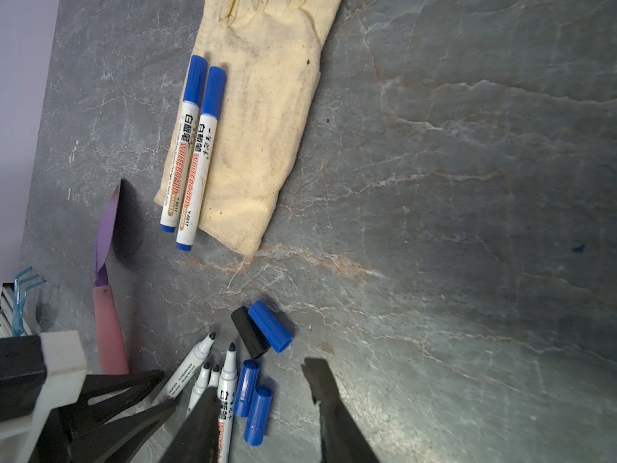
Operator: If the image is rotated 180 degrees, which side of the pink handle does the cream glove end up on: left or right?
Robot: left
Operator: If this photo were flipped horizontally, would the pink handle appear on the left or right side of the gripper?
Robot: right
Operator: If this photo were printed across a two-page spread, which page would the blue pen cap at (198, 67) be on, right or left?
Robot: left
